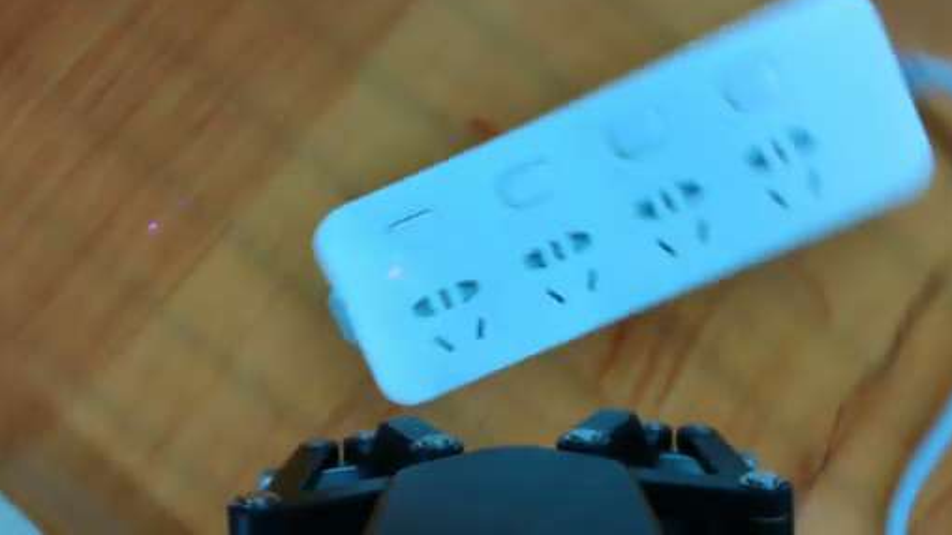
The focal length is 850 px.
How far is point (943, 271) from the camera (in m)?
0.33
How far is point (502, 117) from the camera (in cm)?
31.7
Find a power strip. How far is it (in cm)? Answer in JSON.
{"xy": [748, 147], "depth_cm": 29.2}
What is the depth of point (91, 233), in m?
0.31
